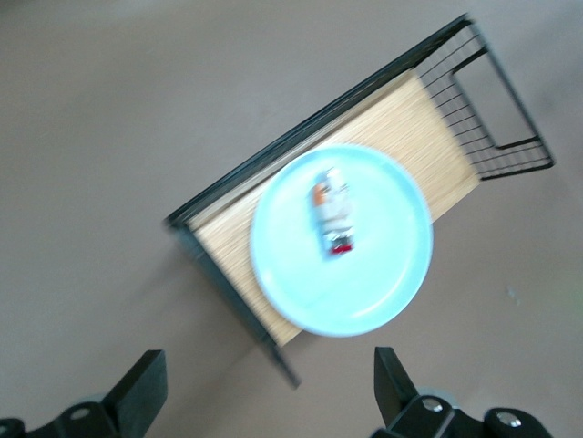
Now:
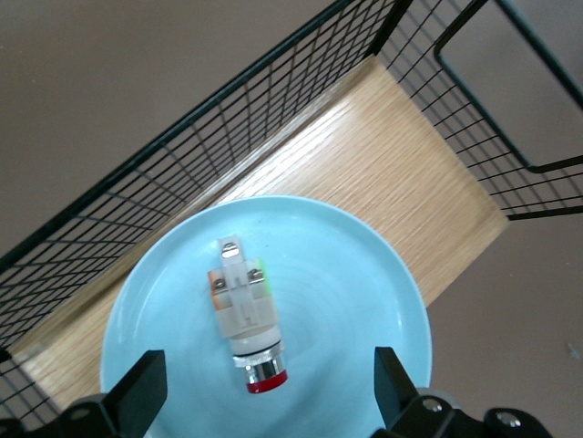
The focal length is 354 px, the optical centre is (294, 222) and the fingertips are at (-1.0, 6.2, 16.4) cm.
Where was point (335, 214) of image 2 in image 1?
[384, 162]
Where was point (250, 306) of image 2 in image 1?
[340, 203]
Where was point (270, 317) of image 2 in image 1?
[349, 211]
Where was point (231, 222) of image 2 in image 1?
[326, 159]
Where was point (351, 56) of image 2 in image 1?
[402, 69]
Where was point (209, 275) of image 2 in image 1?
[316, 186]
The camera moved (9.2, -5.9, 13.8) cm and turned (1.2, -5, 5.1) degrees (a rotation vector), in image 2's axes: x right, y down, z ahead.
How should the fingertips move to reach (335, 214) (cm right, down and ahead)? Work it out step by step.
Match in image 1: (384, 162)
Lens distortion: small
Corrected for the turn = (384, 162) rotated by (-1.2, 5, -5.1) degrees = (412, 159)
Disparity in x = 412 - 335 = 77 px
Pixels from centre = 412 - 294 = 118 px
Depth = (focal length · move right - pixels from centre · move ahead) / disparity = (354 · 9.2 - 118 · 13.8) / 77 = (3256.8 - 1628.4) / 77 = 1628.4 / 77 = 21.1 cm
Right of the camera = (x - centre x) · depth / focal length = (335 - 294) · 21.1 / 354 = 2.4 cm
Down from the camera = (y - centre y) · depth / focal length = (214 - 222) · 21.1 / 354 = -0.5 cm
Offset = (right, down, depth) - fingertips = (2.4, -0.5, 21.1) - (-1.0, 6.2, 16.4) = (3.4, -6.7, 4.7) cm
Between the fingers? no
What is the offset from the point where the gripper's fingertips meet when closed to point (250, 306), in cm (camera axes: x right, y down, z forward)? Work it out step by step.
Match in image 1: (340, 203)
Lens distortion: small
Corrected for the turn = (340, 203) rotated by (-1.2, 5, -5.1) degrees = (370, 205)
Disparity in x = 370 - 250 = 120 px
Pixels from centre = 370 - 294 = 76 px
Depth = (focal length · move right - pixels from centre · move ahead) / disparity = (354 · 9.2 - 76 · 13.8) / 120 = (3256.8 - 1048.8) / 120 = 2208 / 120 = 18.4 cm
Right of the camera = (x - centre x) · depth / focal length = (250 - 294) · 18.4 / 354 = -2.3 cm
Down from the camera = (y - centre y) · depth / focal length = (306 - 222) · 18.4 / 354 = 4.4 cm
Offset = (right, down, depth) - fingertips = (-2.3, 4.4, 18.4) - (-1.0, 6.2, 16.4) = (-1.3, -1.8, 2.0) cm
Between the fingers? no
